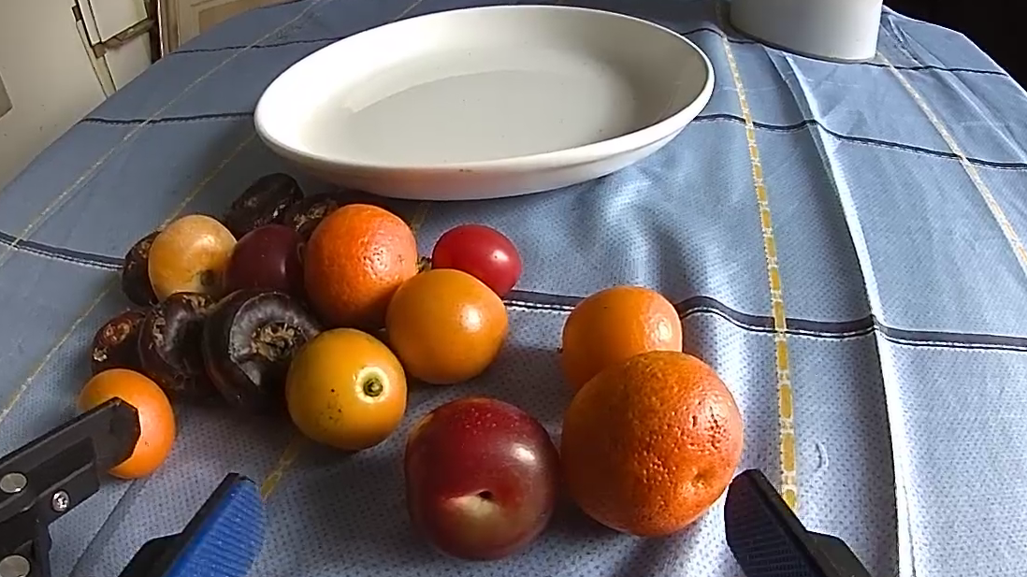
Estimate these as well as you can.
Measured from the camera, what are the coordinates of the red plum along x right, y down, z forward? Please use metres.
(-0.003, 0.036, 0.128)
